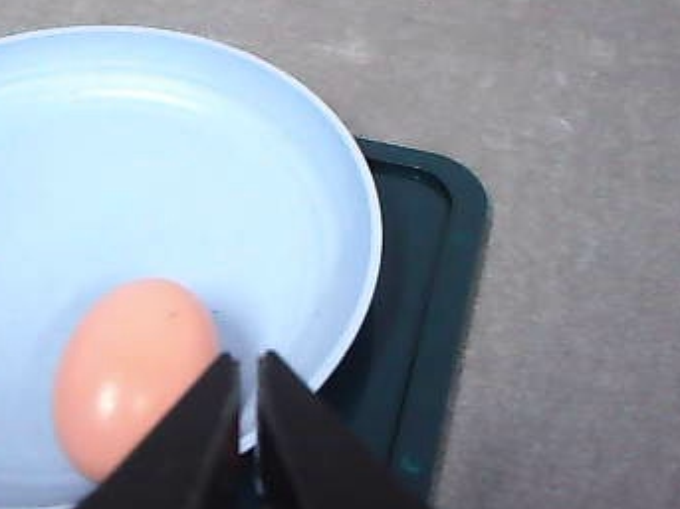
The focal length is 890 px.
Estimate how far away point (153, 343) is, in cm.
23.7
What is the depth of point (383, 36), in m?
0.401
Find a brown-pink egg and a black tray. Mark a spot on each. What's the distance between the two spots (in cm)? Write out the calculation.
Brown-pink egg: pixel (145, 339), depth ≈ 23.8 cm
Black tray: pixel (389, 389), depth ≈ 27.2 cm
Difference in the image plane ≈ 7.4 cm
Depth difference = 27.2 − 23.8 = 3.4 cm
Straight-line distance = √(difference in the image plane² + depth difference²) = √(7.4² + 3.4²) = 8.1 cm
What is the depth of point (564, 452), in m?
0.262
